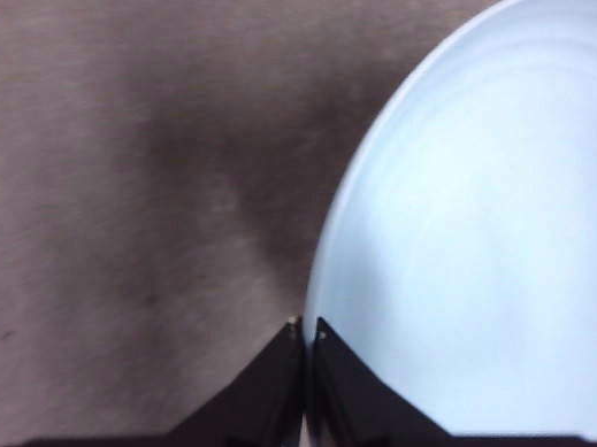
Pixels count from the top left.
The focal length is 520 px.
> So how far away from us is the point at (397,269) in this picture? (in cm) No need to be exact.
The point at (397,269) has a depth from the camera of 16 cm.
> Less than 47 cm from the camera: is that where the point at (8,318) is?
Yep.
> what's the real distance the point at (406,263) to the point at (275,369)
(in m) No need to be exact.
The point at (406,263) and the point at (275,369) are 0.07 m apart.
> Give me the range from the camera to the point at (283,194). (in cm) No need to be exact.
Measured from the camera, the point at (283,194) is 31 cm away.
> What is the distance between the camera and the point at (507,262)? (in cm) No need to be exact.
The point at (507,262) sits 18 cm from the camera.
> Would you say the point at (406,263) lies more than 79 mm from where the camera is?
Yep.
